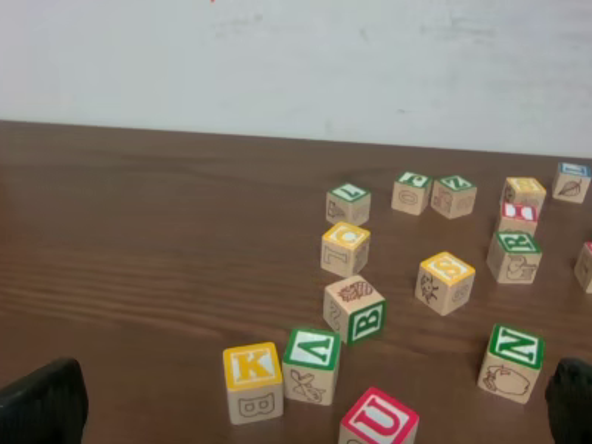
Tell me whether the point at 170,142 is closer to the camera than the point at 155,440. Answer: no
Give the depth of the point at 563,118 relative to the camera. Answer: 565 mm
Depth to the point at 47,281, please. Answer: 379 mm
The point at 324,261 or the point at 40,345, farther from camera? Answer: the point at 324,261
